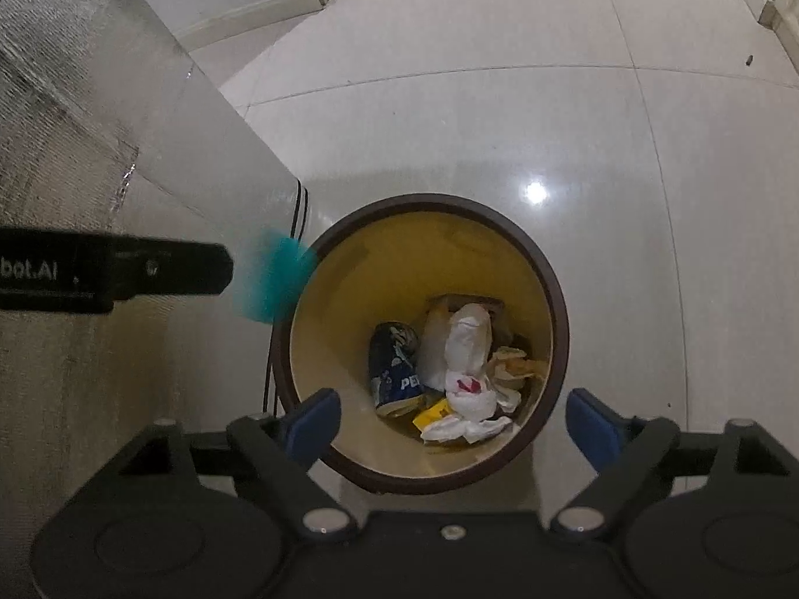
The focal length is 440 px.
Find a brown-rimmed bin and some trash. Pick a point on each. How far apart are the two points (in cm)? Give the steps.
Brown-rimmed bin: pixel (397, 253), depth ≈ 44.0 cm
Trash: pixel (397, 389), depth ≈ 47.2 cm
Offset in the image plane ≈ 14.8 cm
Depth offset = 47.2 − 44.0 = 3.2 cm
Distance = √(offset in the image plane² + depth offset²) = √(14.8² + 3.2²) = 15.1 cm
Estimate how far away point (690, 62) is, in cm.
67.6
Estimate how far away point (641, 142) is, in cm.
63.9
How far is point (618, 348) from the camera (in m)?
0.558
